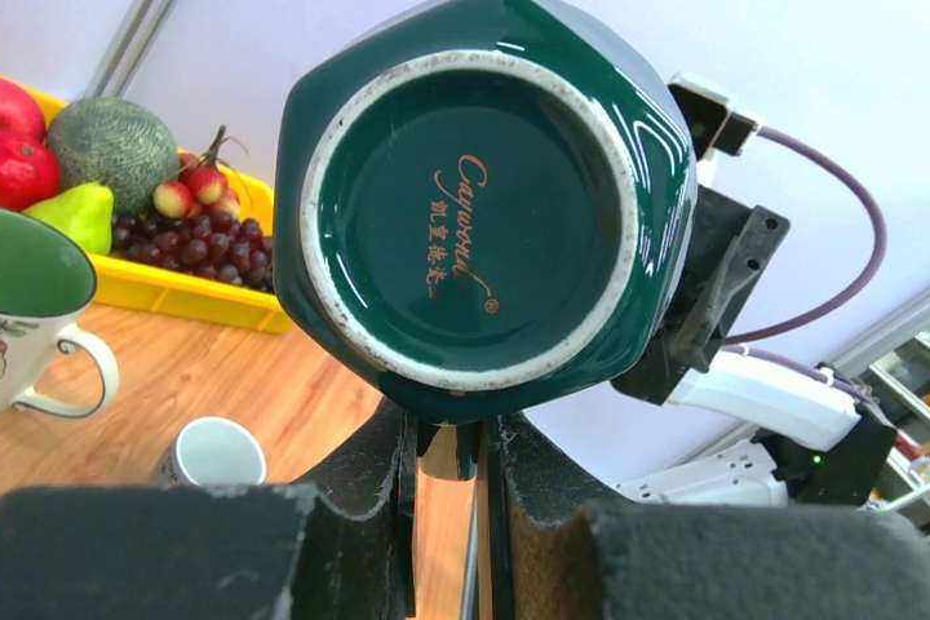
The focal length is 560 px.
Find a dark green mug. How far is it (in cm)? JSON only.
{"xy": [486, 187], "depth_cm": 8.3}
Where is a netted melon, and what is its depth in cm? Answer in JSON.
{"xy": [110, 141], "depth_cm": 53.4}
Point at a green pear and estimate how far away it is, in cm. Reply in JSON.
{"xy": [75, 212], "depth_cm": 48.0}
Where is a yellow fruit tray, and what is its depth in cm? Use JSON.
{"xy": [137, 287], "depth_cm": 52.1}
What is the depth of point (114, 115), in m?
0.54
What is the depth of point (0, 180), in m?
0.47
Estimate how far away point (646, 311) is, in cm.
8.3
